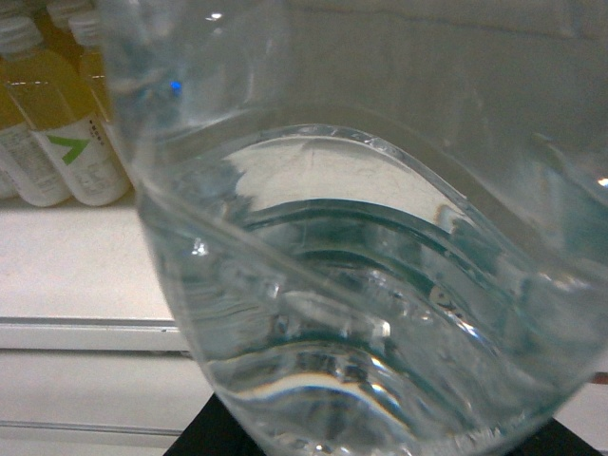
how far away is point (74, 238) from point (559, 428)
(in mm)
Approximately 447 mm.
Where along the depth axis is point (96, 272), counting from the camera, in mm?
365 mm from the camera.
Point (13, 292) closer than point (529, 434)? Reply YES or NO.
NO
Is the gap between the camera and point (57, 160) smaller than 920 mm? Reply YES or NO.
YES
